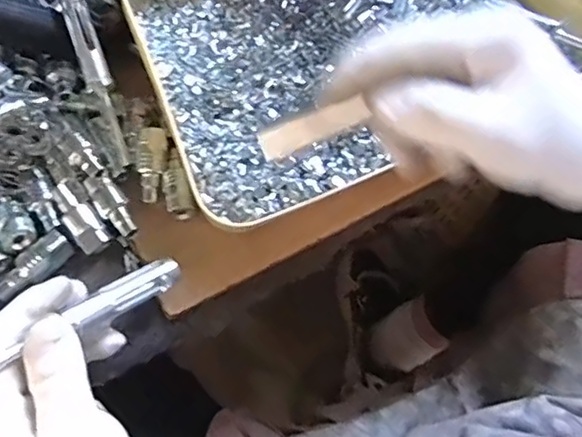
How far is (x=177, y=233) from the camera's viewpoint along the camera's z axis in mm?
379

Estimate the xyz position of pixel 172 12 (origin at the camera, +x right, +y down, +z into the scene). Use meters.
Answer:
(-0.092, -0.160, 0.403)

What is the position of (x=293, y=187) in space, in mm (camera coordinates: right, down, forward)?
(1, -21, 347)

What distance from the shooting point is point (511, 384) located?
57.4cm

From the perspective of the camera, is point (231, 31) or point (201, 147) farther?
point (231, 31)

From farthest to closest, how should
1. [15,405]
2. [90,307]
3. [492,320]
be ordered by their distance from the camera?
1. [492,320]
2. [90,307]
3. [15,405]

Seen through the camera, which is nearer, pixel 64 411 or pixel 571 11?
pixel 64 411

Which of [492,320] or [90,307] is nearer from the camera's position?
[90,307]

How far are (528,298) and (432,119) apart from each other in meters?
0.41

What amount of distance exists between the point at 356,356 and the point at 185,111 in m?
0.61

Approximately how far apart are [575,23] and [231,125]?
0.28 m

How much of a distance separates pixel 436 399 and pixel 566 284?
0.19 m

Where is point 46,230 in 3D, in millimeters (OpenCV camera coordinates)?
(-164, 7, 364)

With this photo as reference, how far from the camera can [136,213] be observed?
14.77 inches

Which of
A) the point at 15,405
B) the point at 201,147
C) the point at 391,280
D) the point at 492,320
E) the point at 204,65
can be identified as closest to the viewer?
the point at 15,405

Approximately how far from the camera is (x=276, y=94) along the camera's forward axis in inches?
14.59

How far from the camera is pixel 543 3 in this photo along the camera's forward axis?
44.4 cm

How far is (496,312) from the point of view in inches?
24.43

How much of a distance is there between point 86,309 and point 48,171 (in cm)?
12.8

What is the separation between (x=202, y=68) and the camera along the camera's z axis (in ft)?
1.25

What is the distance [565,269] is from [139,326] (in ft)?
1.33

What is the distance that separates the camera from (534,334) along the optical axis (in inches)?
22.45

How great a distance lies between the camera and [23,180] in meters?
0.37
